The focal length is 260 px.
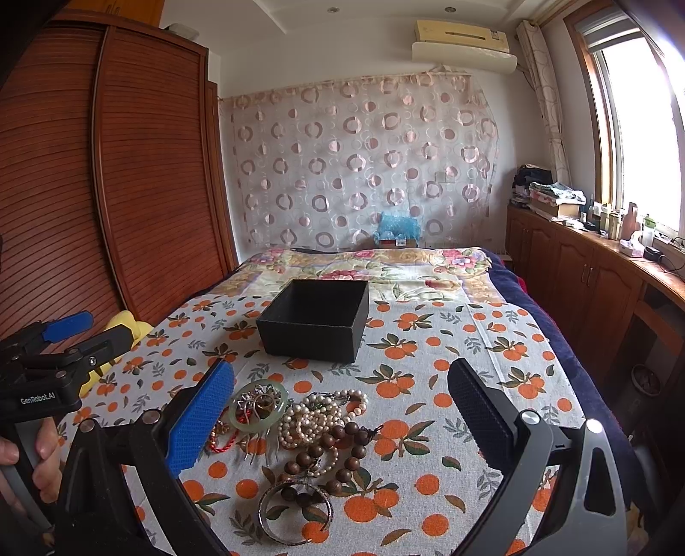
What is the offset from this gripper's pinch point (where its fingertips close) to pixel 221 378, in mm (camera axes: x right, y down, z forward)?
(-50, 1, -33)

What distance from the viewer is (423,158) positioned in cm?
185.4

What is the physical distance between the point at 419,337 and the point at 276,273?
3.755 ft

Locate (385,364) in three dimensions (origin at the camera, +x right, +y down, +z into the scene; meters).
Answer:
(0.056, 0.094, 0.317)

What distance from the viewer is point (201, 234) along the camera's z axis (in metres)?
1.220

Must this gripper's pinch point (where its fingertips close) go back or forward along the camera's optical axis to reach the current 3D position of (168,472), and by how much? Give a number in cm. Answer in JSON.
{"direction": "back", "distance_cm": 8.7}

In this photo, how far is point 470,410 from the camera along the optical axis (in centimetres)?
8.1

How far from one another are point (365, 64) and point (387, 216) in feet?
4.464

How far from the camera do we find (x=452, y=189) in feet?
6.233

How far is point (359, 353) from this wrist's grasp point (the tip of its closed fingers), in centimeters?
21.9

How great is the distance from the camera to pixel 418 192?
2002 millimetres

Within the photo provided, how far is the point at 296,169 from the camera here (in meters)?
2.043

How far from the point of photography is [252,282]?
48.41 inches

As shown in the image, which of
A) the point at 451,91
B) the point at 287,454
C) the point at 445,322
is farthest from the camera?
the point at 451,91

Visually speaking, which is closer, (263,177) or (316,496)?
(316,496)

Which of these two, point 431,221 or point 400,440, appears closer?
point 400,440

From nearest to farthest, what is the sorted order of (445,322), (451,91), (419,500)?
(419,500) → (445,322) → (451,91)

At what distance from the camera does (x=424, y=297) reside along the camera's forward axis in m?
1.039

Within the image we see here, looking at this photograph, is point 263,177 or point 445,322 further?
point 263,177

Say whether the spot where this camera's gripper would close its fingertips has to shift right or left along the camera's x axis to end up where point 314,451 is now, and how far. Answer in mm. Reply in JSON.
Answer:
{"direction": "left", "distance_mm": 25}

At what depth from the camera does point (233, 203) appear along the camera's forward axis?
224.3 centimetres

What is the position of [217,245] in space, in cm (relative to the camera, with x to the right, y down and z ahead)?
(-69.9, -24.5, 136.6)

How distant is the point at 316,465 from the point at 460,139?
2.247m

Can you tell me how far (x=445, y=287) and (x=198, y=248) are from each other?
121.2 cm

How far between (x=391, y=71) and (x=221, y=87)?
156.5 cm

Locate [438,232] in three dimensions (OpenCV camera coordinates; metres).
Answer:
(0.811, -0.473, 2.069)

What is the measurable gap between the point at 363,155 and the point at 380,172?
0.641 feet
